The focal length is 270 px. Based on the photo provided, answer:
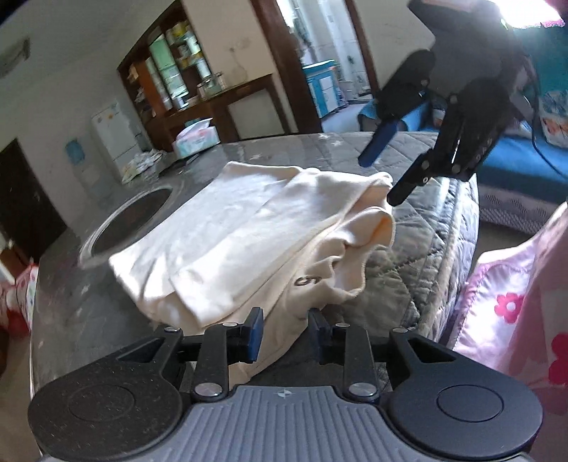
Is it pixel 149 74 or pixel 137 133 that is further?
pixel 137 133

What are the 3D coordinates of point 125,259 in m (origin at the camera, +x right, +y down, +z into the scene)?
(-0.237, 0.014, 0.340)

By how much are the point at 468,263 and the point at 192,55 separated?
3426mm

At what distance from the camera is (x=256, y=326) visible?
0.375ft

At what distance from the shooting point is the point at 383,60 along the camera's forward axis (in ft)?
4.503

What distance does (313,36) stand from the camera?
2942 mm

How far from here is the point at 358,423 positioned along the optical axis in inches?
1.84

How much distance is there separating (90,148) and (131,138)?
2.423 ft

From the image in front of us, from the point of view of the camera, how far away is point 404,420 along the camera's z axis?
0.151 feet

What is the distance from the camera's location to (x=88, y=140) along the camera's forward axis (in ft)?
9.946

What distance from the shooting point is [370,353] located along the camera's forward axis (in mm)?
78

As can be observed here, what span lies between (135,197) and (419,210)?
2.275ft

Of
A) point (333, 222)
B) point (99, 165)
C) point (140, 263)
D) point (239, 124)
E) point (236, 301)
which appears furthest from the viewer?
point (99, 165)

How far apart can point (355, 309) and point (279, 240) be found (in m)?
0.097

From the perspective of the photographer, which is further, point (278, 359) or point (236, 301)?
point (236, 301)

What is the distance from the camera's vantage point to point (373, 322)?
0.169 metres

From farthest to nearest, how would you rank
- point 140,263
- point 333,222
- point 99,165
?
point 99,165 > point 140,263 > point 333,222

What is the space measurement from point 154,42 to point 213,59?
167.4cm

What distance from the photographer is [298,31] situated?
2.674 m

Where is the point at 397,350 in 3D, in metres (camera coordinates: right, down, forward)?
(0.038, 0.034, 0.080)

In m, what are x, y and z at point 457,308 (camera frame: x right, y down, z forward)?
(0.144, 0.049, 0.185)

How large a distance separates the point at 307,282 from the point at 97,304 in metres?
0.310

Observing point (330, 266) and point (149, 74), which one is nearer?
point (330, 266)
